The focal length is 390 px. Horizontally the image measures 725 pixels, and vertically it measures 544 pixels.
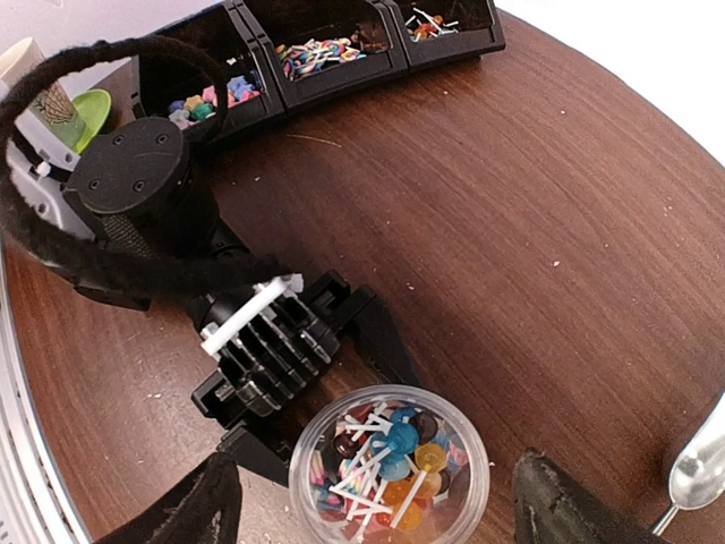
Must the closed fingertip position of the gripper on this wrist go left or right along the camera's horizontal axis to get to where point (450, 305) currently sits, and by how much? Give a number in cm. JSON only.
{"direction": "right", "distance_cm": 5.4}

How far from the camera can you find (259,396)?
0.339ft

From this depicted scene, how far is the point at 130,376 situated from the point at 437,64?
0.387 metres

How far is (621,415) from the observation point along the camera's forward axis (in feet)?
0.704

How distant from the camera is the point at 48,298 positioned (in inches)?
10.98

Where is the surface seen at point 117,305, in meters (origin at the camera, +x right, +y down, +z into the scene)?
(-0.175, 0.025, 0.228)

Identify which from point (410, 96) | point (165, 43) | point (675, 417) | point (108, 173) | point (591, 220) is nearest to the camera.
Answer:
point (165, 43)

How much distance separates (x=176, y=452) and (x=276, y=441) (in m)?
0.099

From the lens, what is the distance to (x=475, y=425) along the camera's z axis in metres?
0.222

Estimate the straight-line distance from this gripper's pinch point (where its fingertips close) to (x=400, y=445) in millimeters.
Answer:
70

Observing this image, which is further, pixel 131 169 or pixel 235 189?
pixel 235 189

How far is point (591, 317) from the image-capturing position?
246 mm

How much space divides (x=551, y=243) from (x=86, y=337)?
1.268 feet

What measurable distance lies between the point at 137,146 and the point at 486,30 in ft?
1.155

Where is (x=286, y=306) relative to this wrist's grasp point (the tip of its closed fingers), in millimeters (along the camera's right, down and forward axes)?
(-28, -43, 30)

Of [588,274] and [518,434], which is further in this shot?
[588,274]

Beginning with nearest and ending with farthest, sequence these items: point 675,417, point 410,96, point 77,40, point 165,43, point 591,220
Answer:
point 165,43
point 675,417
point 591,220
point 410,96
point 77,40

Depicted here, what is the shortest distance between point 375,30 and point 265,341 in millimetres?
332

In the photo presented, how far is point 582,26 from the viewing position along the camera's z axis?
14.83 inches

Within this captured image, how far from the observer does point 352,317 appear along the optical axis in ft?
0.618

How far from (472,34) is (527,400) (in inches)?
13.47

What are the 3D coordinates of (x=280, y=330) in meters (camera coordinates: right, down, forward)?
(-0.026, 0.018, 0.112)

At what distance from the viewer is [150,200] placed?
141 mm

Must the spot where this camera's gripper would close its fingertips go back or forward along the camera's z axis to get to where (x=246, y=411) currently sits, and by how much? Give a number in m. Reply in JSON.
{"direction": "forward", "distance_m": 0.082}

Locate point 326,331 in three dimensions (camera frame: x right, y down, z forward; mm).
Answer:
(-13, 19, 117)

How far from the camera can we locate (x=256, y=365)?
10.7cm
